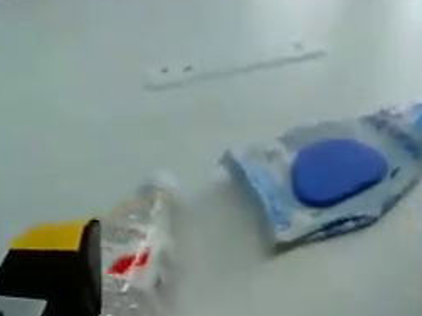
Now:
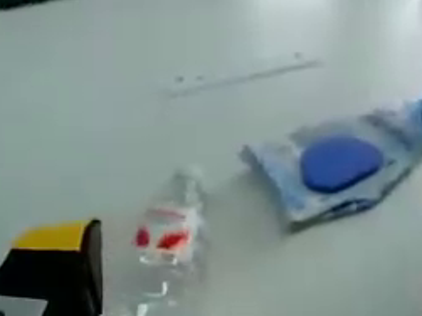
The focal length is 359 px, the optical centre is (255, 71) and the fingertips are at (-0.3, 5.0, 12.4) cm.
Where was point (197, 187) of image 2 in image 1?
[167, 200]
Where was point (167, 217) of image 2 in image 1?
[127, 236]
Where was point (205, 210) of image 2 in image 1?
[175, 227]
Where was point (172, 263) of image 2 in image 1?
[124, 290]
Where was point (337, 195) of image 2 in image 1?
[331, 210]
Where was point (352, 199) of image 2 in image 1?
[348, 215]
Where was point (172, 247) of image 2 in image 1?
[126, 272]
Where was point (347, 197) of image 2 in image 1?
[343, 213]
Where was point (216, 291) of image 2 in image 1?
out of view
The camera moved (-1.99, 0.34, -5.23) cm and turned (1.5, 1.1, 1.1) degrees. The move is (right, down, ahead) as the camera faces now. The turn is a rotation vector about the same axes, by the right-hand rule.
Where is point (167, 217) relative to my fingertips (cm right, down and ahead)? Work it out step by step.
Same point in image 1: (127, 236)
Lens distortion: too large to triangulate
Depth: about 26.3 cm
Right of the camera: about -7.0 cm
Down from the camera: about 11.7 cm
Offset = (right, down, depth) - fingertips = (-7.0, 11.7, 26.3) - (-0.3, 5.0, 12.4) = (-6.7, 6.7, 13.9) cm
Between the fingers? no
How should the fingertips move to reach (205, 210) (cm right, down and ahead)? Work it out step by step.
Same point in image 1: (175, 227)
Lens distortion: too large to triangulate
Depth: about 34.0 cm
Right of the camera: about -5.0 cm
Down from the camera: about 14.1 cm
Offset = (right, down, depth) - fingertips = (-5.0, 14.1, 34.0) - (-0.3, 5.0, 12.4) = (-4.7, 9.1, 21.6) cm
Between the fingers? no
